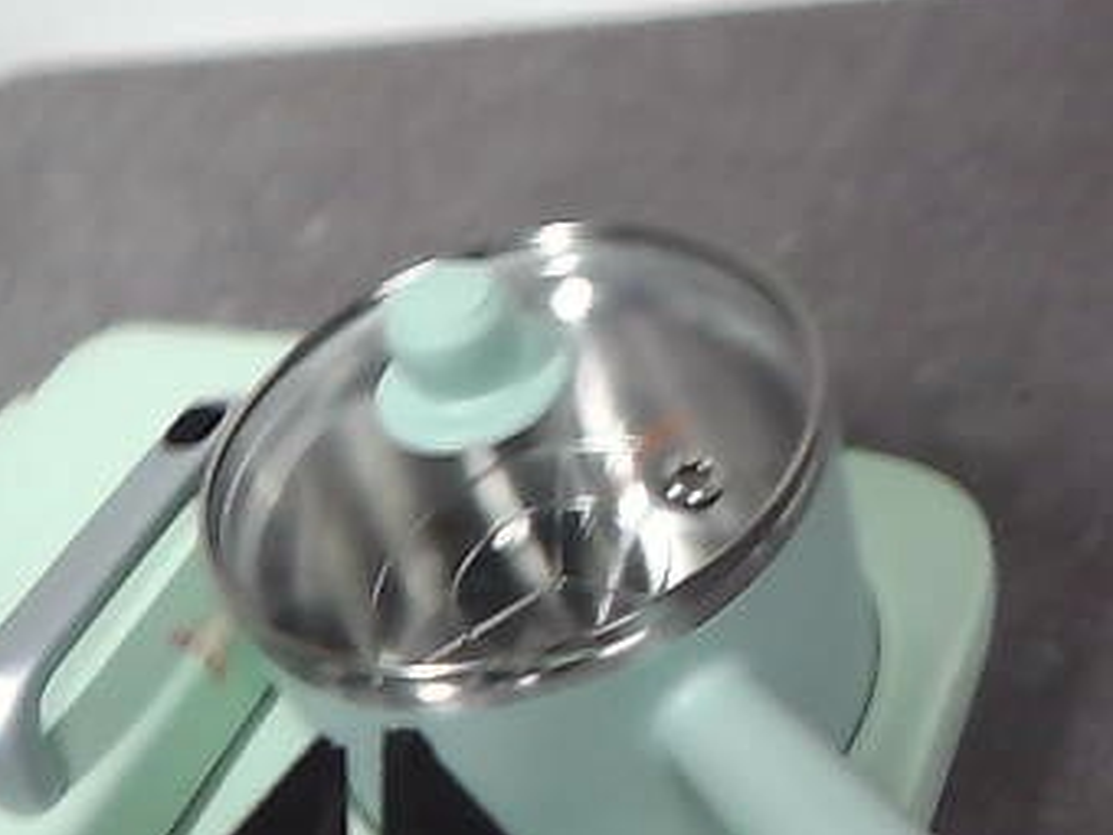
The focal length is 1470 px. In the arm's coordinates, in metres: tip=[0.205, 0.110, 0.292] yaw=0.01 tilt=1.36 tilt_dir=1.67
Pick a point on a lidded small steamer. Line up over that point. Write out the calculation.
Lidded small steamer: at (548, 555)
Going straight down, the gripper lands: below the image
Gap right in the image: about -0.007 m
Gap up in the image: about 0.190 m
Image right, in the arm's axes = (cos(yaw), sin(yaw)) = (cos(0.01), sin(0.01)) = (1.000, 0.010)
Image up, in the arm's axes = (-sin(yaw), cos(yaw)) = (-0.010, 1.000)
Move = gap right * image right + gap up * image up = -0.007 * (1.000, 0.010) + 0.190 * (-0.010, 1.000) = (-0.009, 0.190) m
Goal = tip + move = (0.205, 0.110) + (-0.009, 0.190) = (0.196, 0.300) m
Length of the move = sqrt((-0.009)^2 + 0.190^2) = 0.190 m
Lined up before the move (within 0.02 m)? 0.190 >= 0.02, so no
